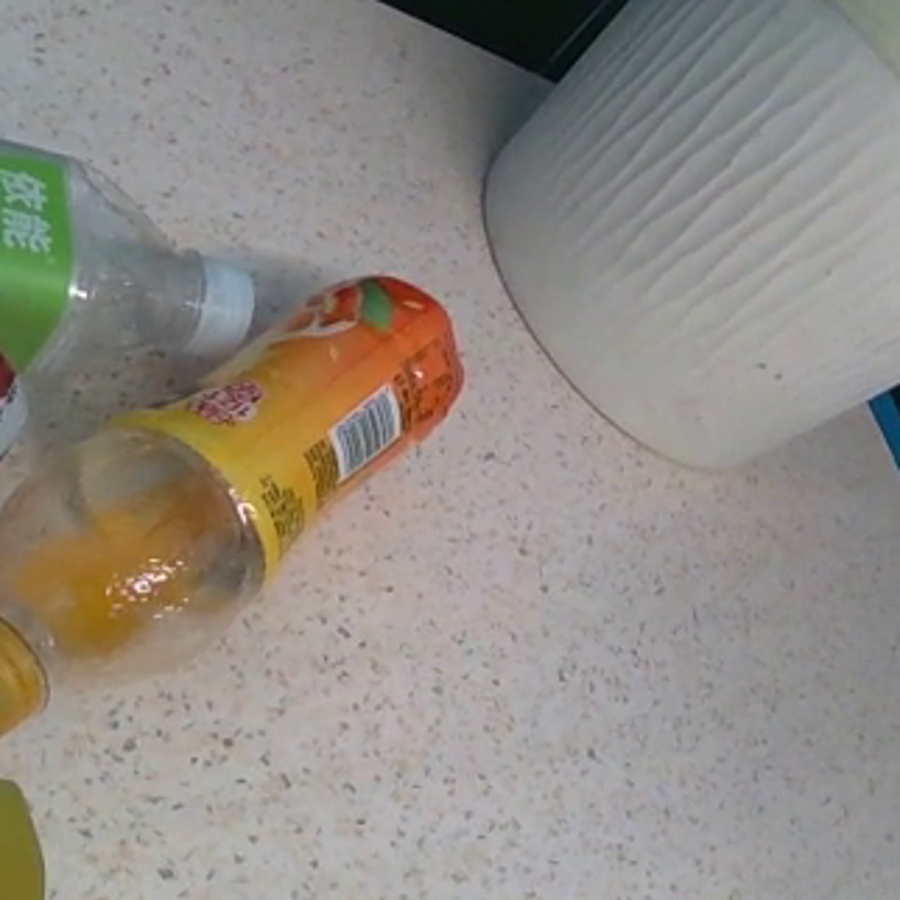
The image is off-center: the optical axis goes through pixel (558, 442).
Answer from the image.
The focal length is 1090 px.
- Using the camera's axis convention (x right, y up, z backward), give the vector in centimetres that goes from the gripper's fingertips to the bottle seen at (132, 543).
= -10.3, 1.0, -16.7
